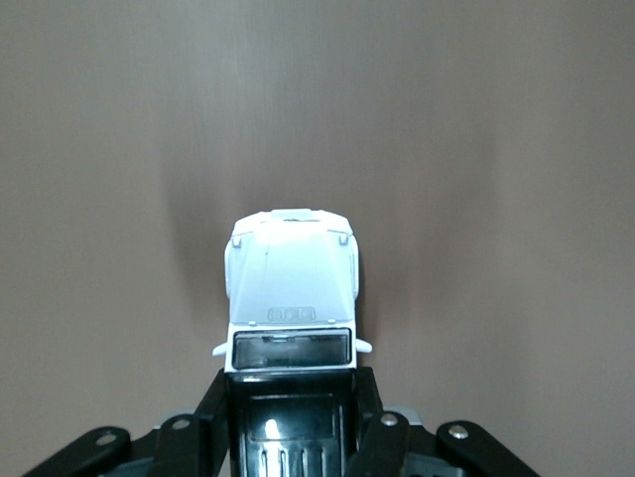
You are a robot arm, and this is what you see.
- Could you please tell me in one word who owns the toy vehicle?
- Unknown
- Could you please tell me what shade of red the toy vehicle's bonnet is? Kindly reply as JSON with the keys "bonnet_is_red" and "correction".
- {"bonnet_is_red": false, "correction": "The bonnet is white, not red."}
- I want to know how far the white jeep toy at pixel (292, 282) is from the point at (92, 96).
- About 11.4 centimetres.
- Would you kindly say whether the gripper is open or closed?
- Closed around the toy vehicle
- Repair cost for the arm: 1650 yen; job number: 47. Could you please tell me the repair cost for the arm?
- The repair cost for the arm is 1650 yen.
